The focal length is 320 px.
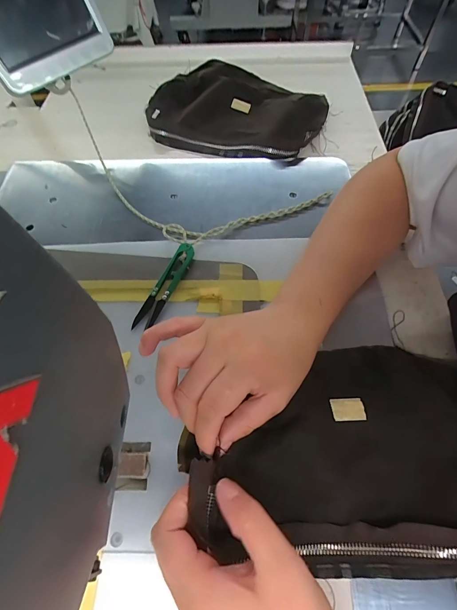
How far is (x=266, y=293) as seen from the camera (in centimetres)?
32.6

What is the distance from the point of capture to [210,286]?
330mm

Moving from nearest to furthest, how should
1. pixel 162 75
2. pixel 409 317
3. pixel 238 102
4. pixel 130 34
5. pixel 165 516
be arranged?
pixel 165 516, pixel 409 317, pixel 238 102, pixel 162 75, pixel 130 34

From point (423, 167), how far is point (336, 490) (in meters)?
0.278

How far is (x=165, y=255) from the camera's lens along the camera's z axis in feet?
1.155

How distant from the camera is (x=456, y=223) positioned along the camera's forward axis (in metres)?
0.274

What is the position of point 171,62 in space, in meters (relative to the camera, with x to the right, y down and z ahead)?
(-0.102, -0.438, 0.578)

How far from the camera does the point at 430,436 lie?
0.248 m

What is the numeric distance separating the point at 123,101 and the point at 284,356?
0.577 m

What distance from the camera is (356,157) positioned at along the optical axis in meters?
0.454

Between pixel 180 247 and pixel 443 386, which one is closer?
pixel 443 386

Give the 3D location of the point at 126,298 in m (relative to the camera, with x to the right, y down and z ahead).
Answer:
(-0.106, -0.007, 0.329)

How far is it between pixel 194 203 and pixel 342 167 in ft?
0.699

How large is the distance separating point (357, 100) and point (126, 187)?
41.8 centimetres

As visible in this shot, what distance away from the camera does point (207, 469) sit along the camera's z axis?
0.199 metres

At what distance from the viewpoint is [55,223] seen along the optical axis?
1.262 feet

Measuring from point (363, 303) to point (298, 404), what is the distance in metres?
0.132

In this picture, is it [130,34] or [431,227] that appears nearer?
[431,227]

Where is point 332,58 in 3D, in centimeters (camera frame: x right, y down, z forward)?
(19.9, -46.9, 60.9)

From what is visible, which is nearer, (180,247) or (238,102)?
(180,247)

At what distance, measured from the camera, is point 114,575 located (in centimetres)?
22.3

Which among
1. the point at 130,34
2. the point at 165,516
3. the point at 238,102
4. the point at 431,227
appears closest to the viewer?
the point at 165,516

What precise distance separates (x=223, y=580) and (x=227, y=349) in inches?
4.74
